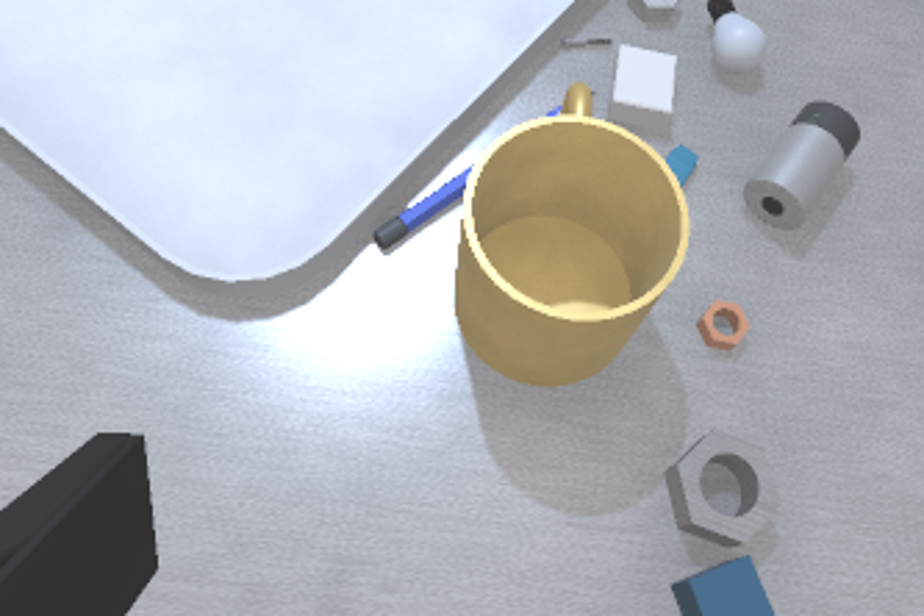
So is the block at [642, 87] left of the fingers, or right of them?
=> From what I can see, right.
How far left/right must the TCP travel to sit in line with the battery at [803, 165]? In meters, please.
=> Estimate: 0.118 m to the right.
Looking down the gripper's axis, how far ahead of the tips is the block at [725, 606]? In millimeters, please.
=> Something like 167 mm.
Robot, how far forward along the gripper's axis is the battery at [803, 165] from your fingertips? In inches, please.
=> Approximately 11.5 in.
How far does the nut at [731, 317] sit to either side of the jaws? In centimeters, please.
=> 8.1 cm to the right to line up with the nut at [731, 317].
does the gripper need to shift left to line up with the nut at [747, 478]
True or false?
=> False
